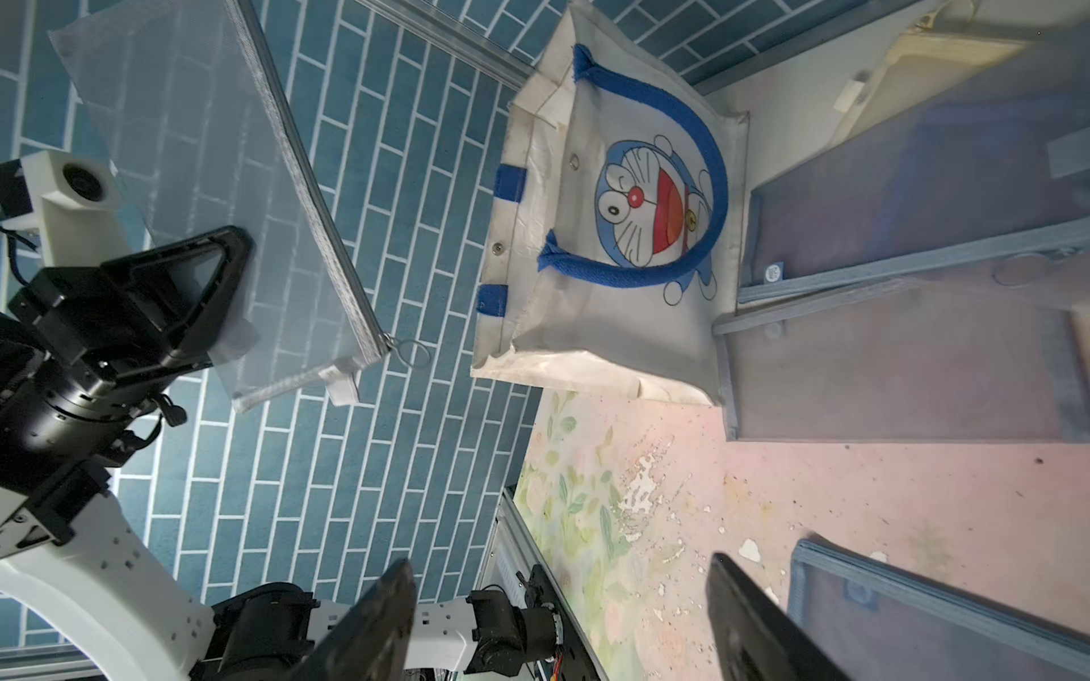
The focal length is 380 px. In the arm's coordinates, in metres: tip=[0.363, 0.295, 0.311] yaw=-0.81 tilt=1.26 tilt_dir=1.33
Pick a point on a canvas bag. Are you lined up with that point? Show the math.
Canvas bag: at (603, 291)
Where the gripper would land if it went straight down: (979, 568)
Error right in the picture ≈ -0.128 m
Error up in the picture ≈ 0.201 m
Picture right, in the arm's axes = (cos(yaw), sin(yaw)) = (cos(-0.81), sin(-0.81)) = (0.689, -0.724)
Picture up, in the arm's axes = (-sin(yaw), cos(yaw)) = (0.724, 0.689)
Move = error right × picture right + error up × picture up = -0.128 × (0.689, -0.724) + 0.201 × (0.724, 0.689) = (0.057, 0.231) m
Target = tip + move = (0.363, 0.295) + (0.057, 0.231) = (0.420, 0.526) m
Distance to move = √(0.057² + 0.231²) = 0.238 m
Lined up (within 0.02 m)? 0.238 ≥ 0.02, so no
